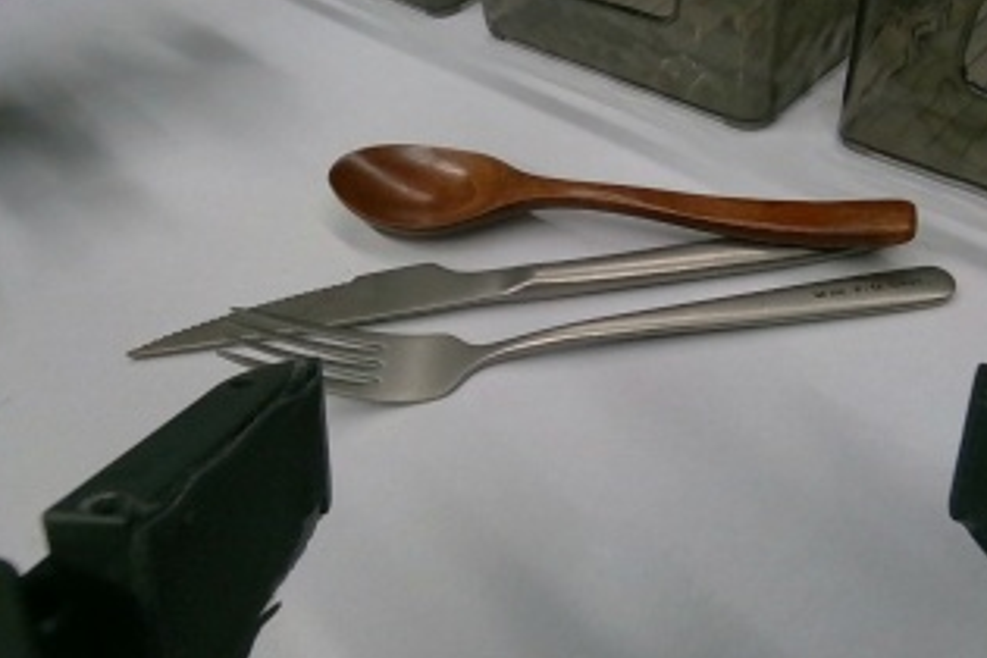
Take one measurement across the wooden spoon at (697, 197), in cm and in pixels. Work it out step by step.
Actual span ≈ 17.5 cm
Opposite edges: (333, 189), (906, 202)
Span in the image = √((906 − 333)² + (202 − 189)²) = 573 px
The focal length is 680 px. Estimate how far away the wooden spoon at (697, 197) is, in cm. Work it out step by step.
Distance = focal length × actual span / span in the image = 680 × 17.5 / 573 = 20.8 cm
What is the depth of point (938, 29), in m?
0.18
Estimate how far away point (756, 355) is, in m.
0.18
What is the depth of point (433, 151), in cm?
22.8
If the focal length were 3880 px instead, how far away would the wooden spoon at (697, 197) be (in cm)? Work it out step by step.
Distance = focal length × actual span / span in the image = 3880 × 17.5 / 573 = 118.5 cm
